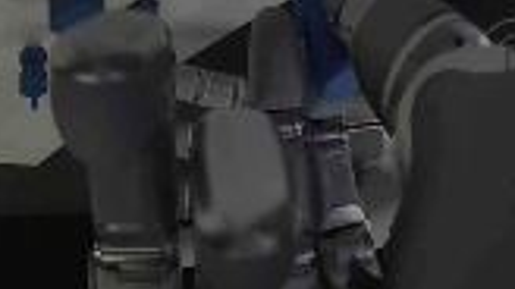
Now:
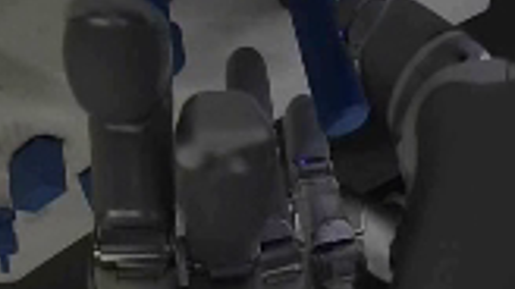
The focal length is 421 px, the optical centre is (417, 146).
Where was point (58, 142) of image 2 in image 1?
out of view
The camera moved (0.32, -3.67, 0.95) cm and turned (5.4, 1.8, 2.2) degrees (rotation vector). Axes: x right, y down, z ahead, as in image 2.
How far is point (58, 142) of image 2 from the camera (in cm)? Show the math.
Match in image 1: out of view, so can't triangulate
Depth by eye ~ 12.5 cm
